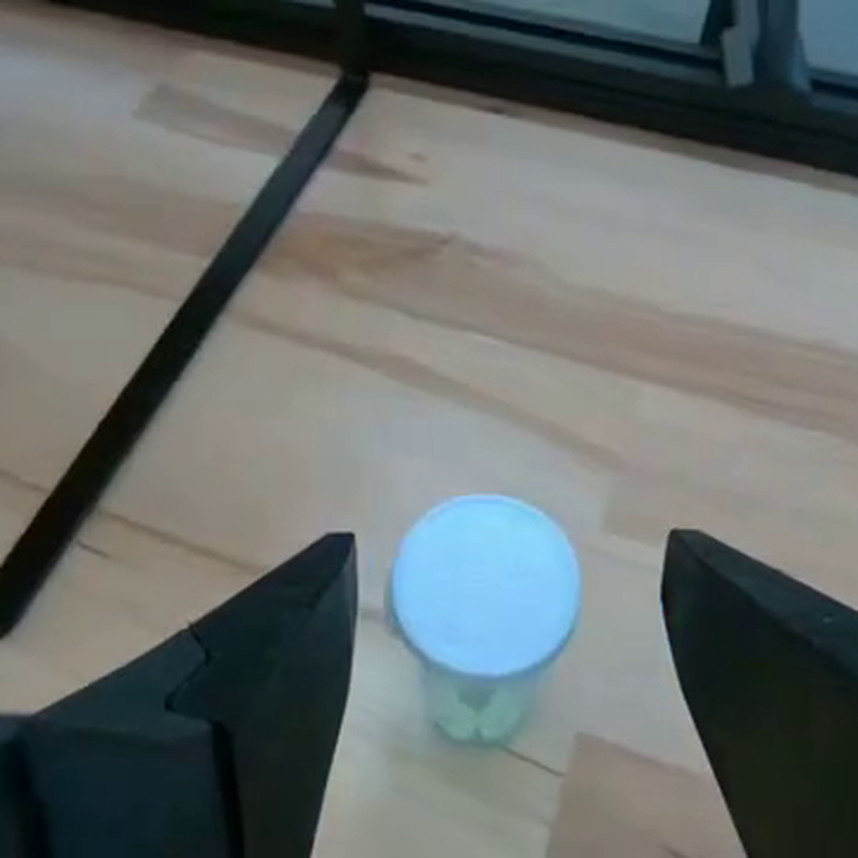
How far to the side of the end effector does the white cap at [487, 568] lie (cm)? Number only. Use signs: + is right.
-0.4

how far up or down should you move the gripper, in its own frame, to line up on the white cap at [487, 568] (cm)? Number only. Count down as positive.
+0.4

